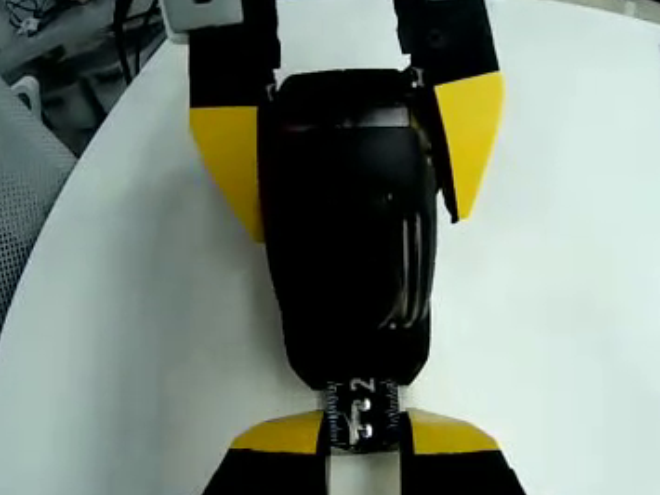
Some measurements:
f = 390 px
Input: Give the depth of the spot at pixel (311, 419) relative to the camera. (Unit: inches) Format: JSON
Output: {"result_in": 3.9}
Input: Would you say the spot at pixel (380, 118) lies more than 8 in from where the camera is? Format: JSON
Output: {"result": false}
Input: Along the viewing direction, how far away is the spot at pixel (608, 95)? (Unit: inches) Format: JSON
Output: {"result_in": 9.3}
Input: Which one is closer to the lens, the spot at pixel (39, 352) or the spot at pixel (56, 40), in this image? Format: JSON
Output: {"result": "spot at pixel (39, 352)"}
Input: Which has the larger depth value, the spot at pixel (131, 192) or the spot at pixel (110, 47)? Format: JSON
Output: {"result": "spot at pixel (110, 47)"}
Input: In the actual world, the spot at pixel (131, 192) is how far from the spot at pixel (311, 419)? (Unit: inches) Format: JSON
Output: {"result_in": 6.9}
